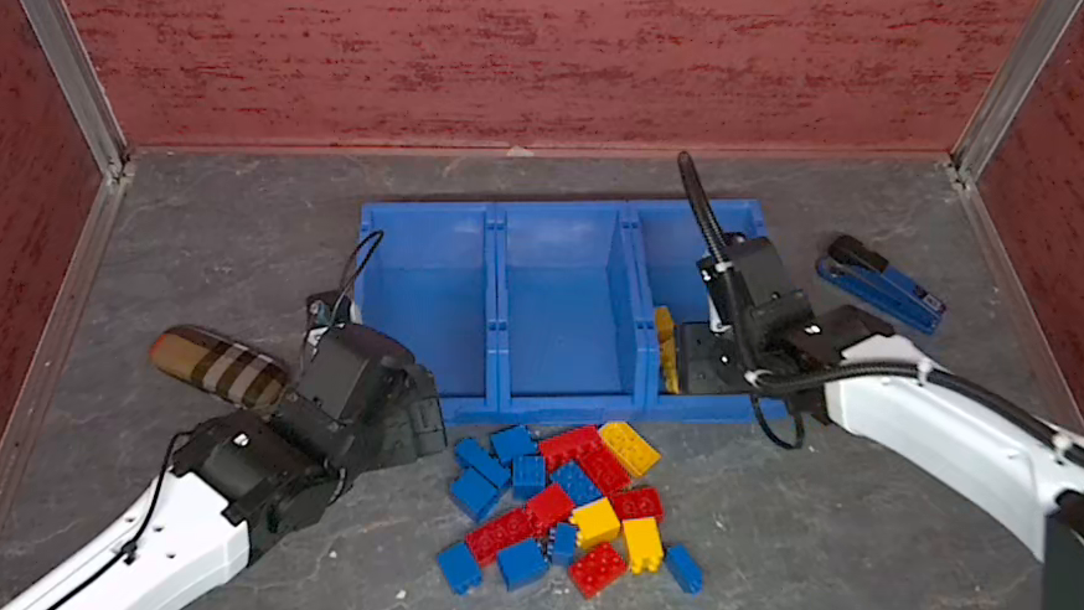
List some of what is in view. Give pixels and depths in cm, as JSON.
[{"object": "blue black stapler", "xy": [856, 268], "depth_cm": 107.6}, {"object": "plaid glasses case", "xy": [204, 360], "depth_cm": 99.0}, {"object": "long red lego", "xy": [588, 448], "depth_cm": 94.0}, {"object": "long red lego brick", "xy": [556, 505], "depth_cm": 88.9}, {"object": "red lego brick", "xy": [593, 573], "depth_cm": 86.4}, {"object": "blue lego brick", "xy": [458, 564], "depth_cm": 88.2}]
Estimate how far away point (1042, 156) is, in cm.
111.9
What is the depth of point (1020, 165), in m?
1.166
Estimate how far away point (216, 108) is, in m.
1.223
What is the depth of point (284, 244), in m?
1.151
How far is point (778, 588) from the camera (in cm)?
87.3
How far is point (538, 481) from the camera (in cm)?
90.0
